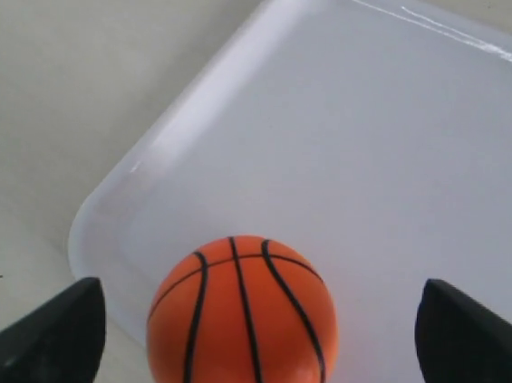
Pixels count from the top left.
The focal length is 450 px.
### How far do the arm's fingertips sit from the tray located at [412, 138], in mm? No need to be exact.
107

### In the camera on the hand, the orange ball is how much up or down from the gripper center line, in mm? No need to be exact.
2 down

### What side-to-side motion aligns the claw with the orange ball, in mm? No need to be exact.
6 to the left

